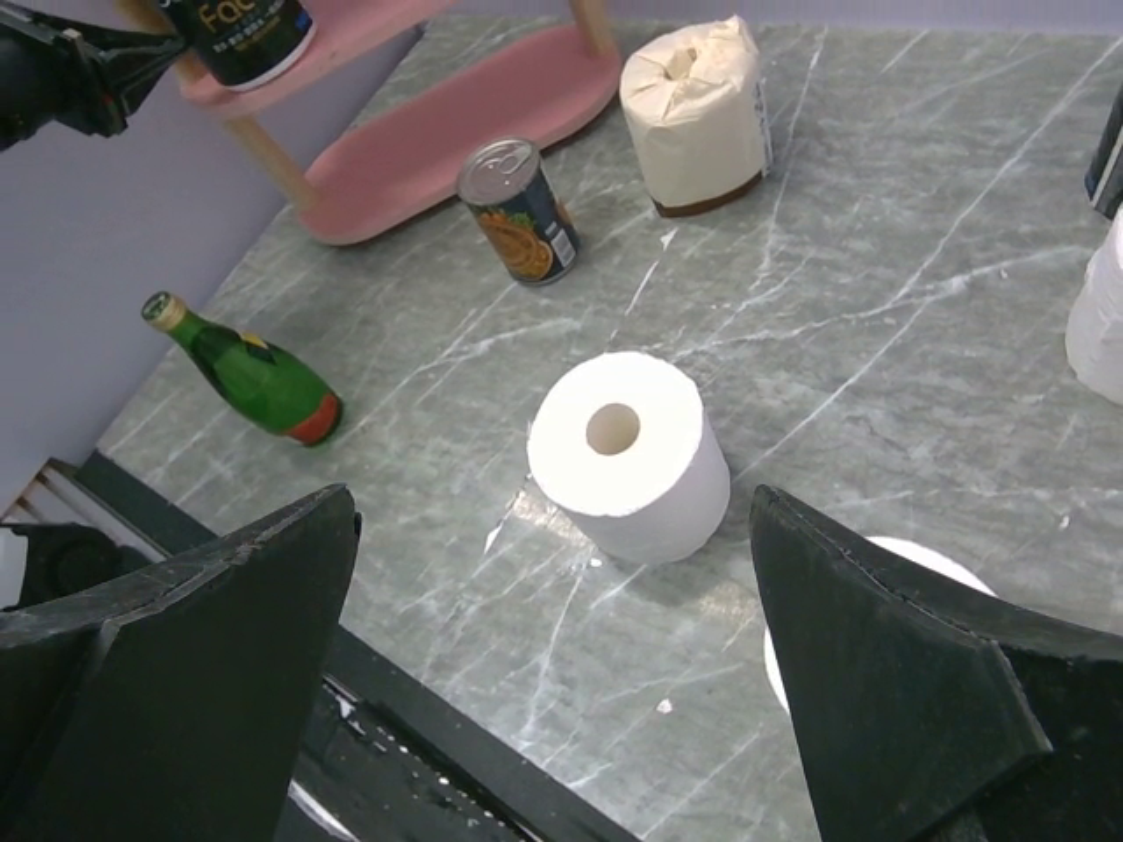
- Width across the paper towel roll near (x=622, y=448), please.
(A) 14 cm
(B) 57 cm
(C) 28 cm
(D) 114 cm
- (A) 14 cm
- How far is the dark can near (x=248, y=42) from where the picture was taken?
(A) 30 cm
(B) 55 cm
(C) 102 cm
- (B) 55 cm
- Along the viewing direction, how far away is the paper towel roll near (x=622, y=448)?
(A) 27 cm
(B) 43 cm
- (B) 43 cm
